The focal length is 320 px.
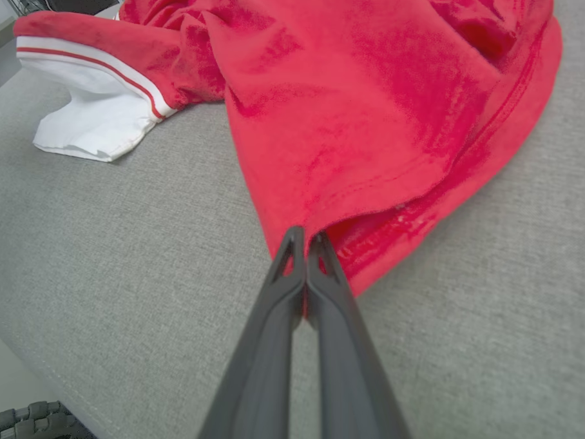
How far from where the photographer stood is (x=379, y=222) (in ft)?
0.445

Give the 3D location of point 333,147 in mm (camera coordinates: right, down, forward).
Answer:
(21, -37, 161)

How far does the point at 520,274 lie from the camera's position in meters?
0.115

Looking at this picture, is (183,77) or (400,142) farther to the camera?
(183,77)

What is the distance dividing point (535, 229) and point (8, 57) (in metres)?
2.893

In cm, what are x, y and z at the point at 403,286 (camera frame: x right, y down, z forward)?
(4.5, 2.7, 12.4)

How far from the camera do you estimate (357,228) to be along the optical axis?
132 mm

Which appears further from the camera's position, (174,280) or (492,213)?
(174,280)

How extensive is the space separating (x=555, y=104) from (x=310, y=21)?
0.146 metres

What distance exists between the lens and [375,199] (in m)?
0.134

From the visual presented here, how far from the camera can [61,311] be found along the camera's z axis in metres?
0.190

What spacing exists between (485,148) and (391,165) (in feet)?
0.144

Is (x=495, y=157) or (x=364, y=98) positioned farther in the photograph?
(x=364, y=98)

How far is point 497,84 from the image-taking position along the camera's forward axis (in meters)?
0.150

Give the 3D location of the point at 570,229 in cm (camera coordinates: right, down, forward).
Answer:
(11.0, 0.4, 11.7)

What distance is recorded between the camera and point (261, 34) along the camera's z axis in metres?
0.203

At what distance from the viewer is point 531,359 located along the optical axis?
0.333 ft

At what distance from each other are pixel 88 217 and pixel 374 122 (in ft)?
0.640

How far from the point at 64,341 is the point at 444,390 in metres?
0.195

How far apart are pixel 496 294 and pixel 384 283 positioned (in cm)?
4.2

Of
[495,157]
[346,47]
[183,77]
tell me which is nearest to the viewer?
[495,157]

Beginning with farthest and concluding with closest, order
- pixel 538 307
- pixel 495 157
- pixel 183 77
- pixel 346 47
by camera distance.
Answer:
pixel 183 77 > pixel 346 47 > pixel 495 157 > pixel 538 307

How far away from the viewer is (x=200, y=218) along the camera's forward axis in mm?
180
